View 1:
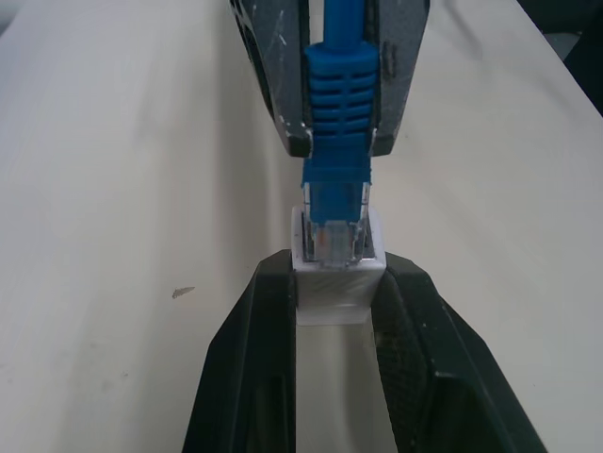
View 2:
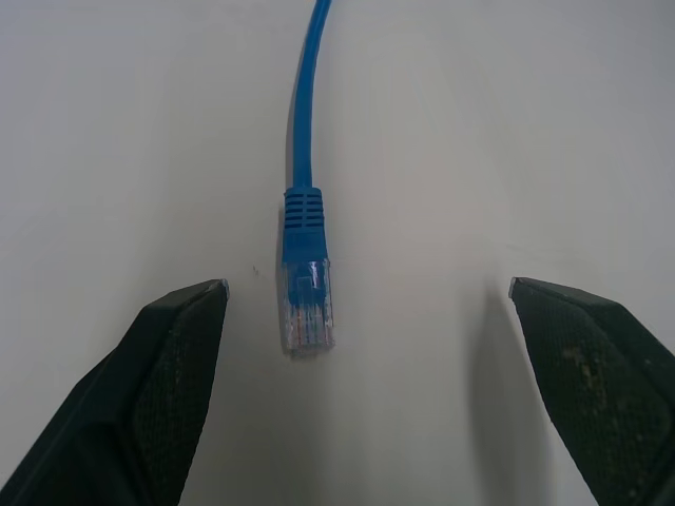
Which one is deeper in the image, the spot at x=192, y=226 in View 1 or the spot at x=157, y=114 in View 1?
spot at x=157, y=114 in View 1

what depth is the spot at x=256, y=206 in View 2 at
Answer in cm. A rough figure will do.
11

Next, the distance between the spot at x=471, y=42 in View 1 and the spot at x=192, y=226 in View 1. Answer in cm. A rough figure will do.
17

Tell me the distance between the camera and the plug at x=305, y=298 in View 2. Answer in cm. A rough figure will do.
10

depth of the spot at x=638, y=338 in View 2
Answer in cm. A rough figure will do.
7

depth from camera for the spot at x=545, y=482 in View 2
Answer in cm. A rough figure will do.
9

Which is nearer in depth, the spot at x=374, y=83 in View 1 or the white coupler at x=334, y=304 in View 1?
spot at x=374, y=83 in View 1

